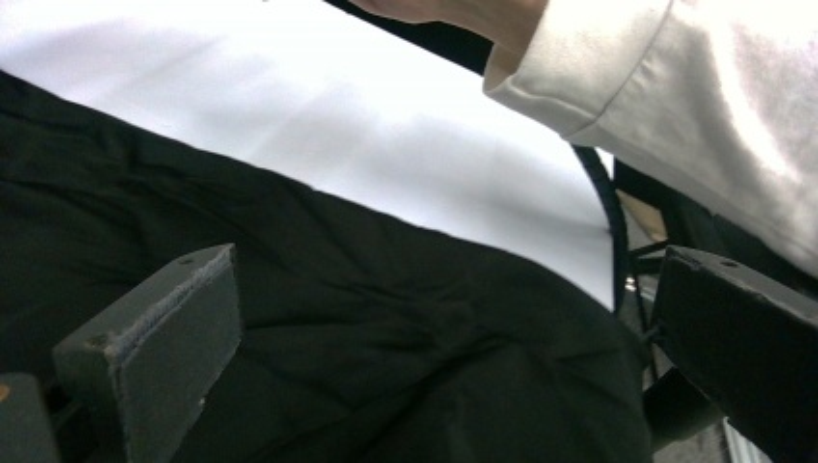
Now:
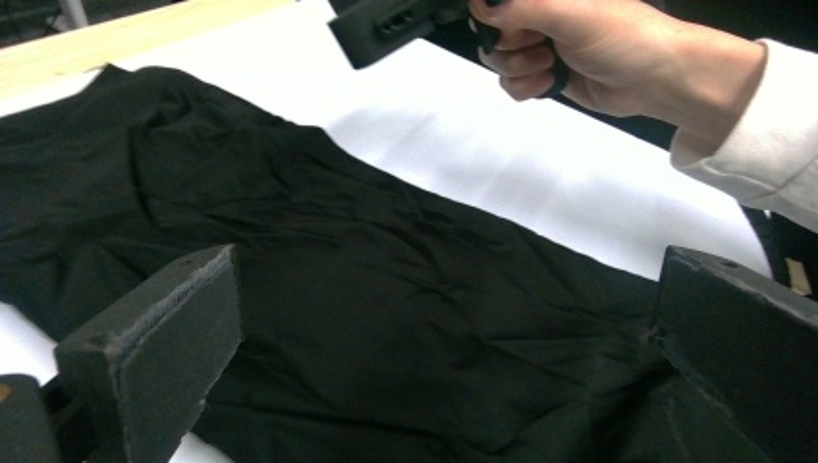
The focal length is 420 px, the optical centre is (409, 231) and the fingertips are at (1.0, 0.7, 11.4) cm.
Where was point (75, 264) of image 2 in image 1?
out of view
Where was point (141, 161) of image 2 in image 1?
out of view
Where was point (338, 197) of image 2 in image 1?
out of view
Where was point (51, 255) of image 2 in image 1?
out of view
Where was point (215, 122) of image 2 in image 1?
out of view
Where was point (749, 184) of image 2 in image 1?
[565, 110]
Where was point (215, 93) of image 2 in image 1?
out of view
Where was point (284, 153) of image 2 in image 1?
out of view
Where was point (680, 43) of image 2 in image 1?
out of view
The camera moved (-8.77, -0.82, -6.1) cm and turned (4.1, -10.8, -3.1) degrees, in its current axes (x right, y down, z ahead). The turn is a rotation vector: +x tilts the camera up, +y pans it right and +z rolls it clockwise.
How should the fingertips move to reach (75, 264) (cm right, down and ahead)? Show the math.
In image 1: out of view, so can't triangulate
Depth by eye ≈ 19.0 cm
Right of the camera ≈ -15.3 cm
Down from the camera ≈ 1.5 cm
From the fingertips = (right, down, depth) − fingertips = (-15.3, 1.5, 19.0) − (1.0, 0.7, 11.4) = (-16.3, 0.8, 7.6) cm
If I closed now, would that point be between the fingertips? no
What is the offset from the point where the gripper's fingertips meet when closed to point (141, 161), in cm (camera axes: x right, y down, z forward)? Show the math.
In image 1: out of view, so can't triangulate
Depth by eye ≈ 23.1 cm
Right of the camera = (x − centre x) × depth / focal length = (141 − 409) × 23.1 / 420 = -14.7 cm
Down from the camera = (y − centre y) × depth / focal length = (161 − 231) × 23.1 / 420 = -3.9 cm
From the fingertips = (right, down, depth) − fingertips = (-14.7, -3.9, 23.1) − (1.0, 0.7, 11.4) = (-15.7, -4.6, 11.7) cm
If I closed now, would that point be between the fingertips? no
